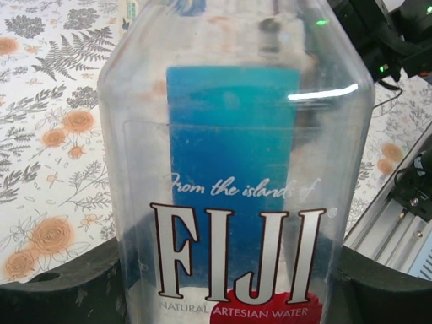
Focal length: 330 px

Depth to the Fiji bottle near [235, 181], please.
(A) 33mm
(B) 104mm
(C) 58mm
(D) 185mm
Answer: C
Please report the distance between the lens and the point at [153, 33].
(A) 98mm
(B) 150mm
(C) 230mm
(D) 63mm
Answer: D
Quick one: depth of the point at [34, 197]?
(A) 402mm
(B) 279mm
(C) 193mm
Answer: A
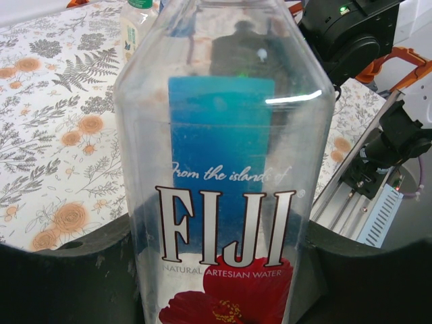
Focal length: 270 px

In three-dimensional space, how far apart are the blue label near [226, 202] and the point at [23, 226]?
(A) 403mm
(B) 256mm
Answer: A
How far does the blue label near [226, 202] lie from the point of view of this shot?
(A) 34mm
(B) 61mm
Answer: B
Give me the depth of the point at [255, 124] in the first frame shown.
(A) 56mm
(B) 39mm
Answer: A
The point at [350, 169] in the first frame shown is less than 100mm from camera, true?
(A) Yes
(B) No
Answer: A
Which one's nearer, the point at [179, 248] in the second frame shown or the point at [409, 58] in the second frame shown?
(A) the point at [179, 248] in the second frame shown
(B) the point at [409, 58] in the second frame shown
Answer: A
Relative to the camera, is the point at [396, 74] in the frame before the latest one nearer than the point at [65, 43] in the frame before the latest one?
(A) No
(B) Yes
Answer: B
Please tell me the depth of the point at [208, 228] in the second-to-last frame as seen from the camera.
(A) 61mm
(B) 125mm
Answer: A
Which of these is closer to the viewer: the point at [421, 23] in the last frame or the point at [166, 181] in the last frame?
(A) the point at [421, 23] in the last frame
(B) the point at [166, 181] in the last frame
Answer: B
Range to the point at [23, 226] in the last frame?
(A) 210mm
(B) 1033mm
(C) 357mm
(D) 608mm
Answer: C
